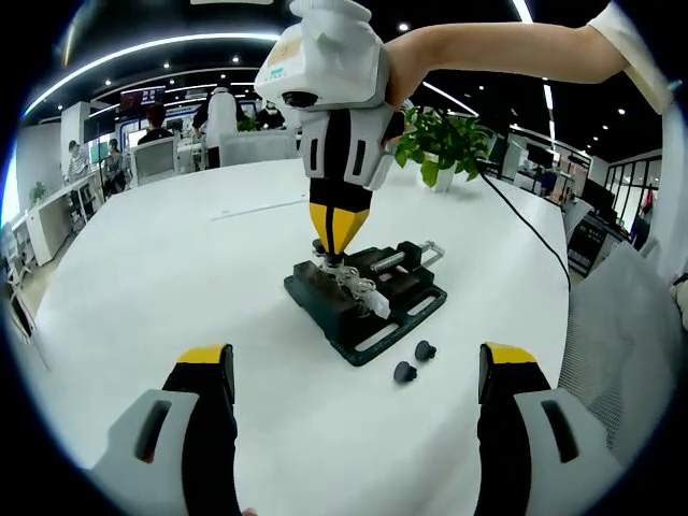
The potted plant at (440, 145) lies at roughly 64 cm from the camera.
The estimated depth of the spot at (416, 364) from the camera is 18 cm.
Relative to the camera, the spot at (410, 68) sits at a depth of 12 cm.
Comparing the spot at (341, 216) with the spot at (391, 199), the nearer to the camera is the spot at (341, 216).
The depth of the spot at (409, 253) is 27 cm.
